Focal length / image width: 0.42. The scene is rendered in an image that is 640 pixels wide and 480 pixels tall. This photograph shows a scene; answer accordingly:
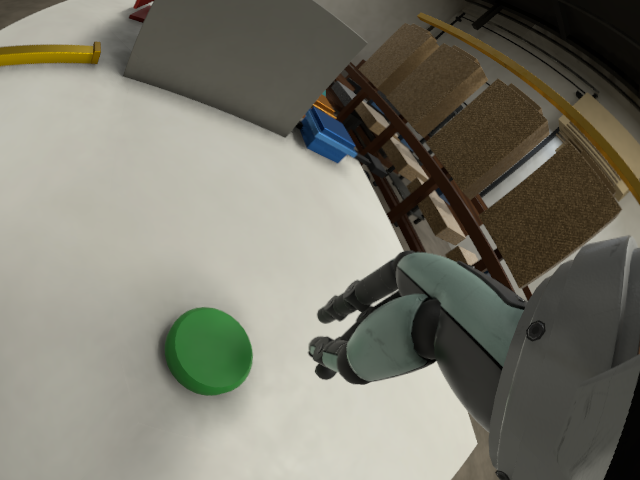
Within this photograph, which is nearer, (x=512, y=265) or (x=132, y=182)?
(x=132, y=182)

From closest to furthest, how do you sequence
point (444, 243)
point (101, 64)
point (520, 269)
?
point (101, 64)
point (520, 269)
point (444, 243)

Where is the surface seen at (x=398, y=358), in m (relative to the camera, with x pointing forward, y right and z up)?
(0.074, 0.024, -0.036)

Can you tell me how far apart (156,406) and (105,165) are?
8.37 inches

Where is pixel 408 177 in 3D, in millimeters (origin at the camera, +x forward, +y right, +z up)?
(1707, 592, 418)

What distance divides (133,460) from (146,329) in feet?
0.301

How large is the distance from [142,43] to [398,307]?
41.9 centimetres

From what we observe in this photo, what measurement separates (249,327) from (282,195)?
19.1cm

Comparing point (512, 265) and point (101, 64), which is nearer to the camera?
point (101, 64)

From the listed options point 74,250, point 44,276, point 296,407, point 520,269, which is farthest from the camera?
point 520,269

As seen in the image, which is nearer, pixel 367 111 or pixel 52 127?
pixel 52 127

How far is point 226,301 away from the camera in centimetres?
21.1

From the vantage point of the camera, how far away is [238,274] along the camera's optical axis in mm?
235

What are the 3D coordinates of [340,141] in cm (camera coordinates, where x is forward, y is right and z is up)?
(49.2, 3.9, 18.8)

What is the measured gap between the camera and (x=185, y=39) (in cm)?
26.0

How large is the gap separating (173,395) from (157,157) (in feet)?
0.753

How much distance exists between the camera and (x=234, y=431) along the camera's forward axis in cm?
14.9

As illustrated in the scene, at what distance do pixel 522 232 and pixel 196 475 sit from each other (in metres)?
1.177

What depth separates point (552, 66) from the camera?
2.557m

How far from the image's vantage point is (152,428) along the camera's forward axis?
116mm

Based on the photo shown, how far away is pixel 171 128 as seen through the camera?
10.99 inches

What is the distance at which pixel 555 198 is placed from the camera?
76.6 cm

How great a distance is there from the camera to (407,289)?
0.305 ft
